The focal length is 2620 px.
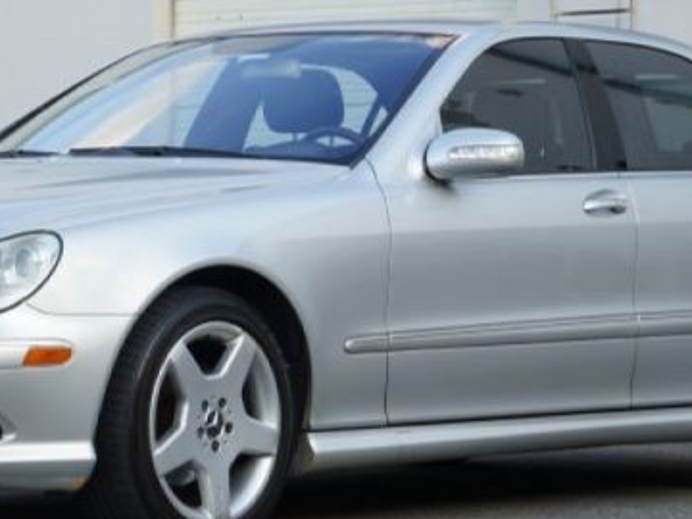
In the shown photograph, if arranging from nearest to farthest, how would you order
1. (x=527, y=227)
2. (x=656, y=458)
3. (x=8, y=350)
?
(x=8, y=350) < (x=527, y=227) < (x=656, y=458)

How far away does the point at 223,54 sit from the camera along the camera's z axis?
7929 mm

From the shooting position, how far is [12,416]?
618 cm

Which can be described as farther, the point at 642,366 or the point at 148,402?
the point at 642,366

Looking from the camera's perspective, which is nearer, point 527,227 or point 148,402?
point 148,402

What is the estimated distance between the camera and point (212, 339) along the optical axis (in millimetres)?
6580

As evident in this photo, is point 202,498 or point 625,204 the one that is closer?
point 202,498

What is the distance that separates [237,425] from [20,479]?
64 centimetres

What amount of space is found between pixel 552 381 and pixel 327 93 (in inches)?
41.5

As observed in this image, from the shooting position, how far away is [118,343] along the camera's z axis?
20.6ft

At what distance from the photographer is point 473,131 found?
725cm

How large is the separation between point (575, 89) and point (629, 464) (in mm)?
2132

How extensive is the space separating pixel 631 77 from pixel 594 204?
70cm

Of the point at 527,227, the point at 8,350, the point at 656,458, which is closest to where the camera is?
the point at 8,350

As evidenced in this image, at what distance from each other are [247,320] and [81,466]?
2.07 ft

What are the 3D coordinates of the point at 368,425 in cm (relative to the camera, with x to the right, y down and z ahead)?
(6, 45, 704)

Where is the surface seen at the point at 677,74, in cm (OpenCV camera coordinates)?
(107, -60, 851)

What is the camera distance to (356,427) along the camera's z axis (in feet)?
23.0

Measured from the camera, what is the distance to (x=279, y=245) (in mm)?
6719

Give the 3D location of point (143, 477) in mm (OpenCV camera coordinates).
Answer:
(-490, 527, 6335)

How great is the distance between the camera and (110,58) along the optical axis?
1438 cm

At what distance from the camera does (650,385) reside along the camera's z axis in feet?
26.0

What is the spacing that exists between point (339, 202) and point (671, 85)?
188cm
